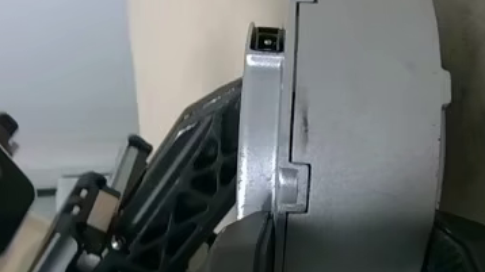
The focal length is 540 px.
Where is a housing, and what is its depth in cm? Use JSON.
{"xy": [363, 142], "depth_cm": 8.4}
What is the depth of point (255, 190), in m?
0.094
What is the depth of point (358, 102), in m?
0.085
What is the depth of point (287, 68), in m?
0.088
